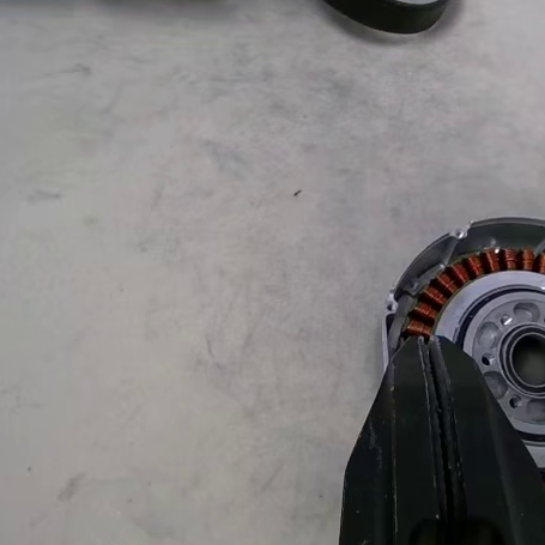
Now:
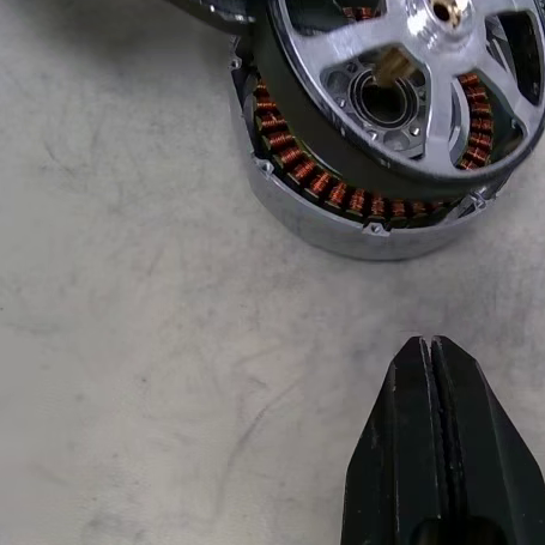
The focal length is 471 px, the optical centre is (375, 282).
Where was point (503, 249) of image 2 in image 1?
out of view
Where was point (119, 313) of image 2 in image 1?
[221, 527]
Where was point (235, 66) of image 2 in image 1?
[389, 303]
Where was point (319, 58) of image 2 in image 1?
moved
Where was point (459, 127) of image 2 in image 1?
out of view
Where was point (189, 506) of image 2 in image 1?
out of view
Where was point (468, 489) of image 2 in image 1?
on the gripper
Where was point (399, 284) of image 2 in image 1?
out of view
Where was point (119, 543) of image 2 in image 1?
out of view
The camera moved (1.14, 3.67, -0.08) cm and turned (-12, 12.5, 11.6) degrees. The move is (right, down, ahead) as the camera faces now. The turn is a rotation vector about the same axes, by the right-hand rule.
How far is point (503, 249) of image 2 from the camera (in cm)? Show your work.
Match in image 1: out of view, so can't triangulate
Depth ≈ 14.9 cm
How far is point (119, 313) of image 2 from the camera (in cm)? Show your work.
Match in image 1: (221, 527)
Lens distortion: small
With the camera's turn undone = (221, 527) rotated by (12, -12.5, -11.6) degrees = (162, 463)
Parallax in y = 463 - 313 = 150 px
Pixels from centre = 463 - 282 = 181 px
Depth = (focal length × move down - pixels from centre × move ahead) / parallax = (471 × 3.67 - 181 × (-0.08)) / 150 = (1728.57 - (-14.48)) / 150 = 1743.05 / 150 = 11.6 cm
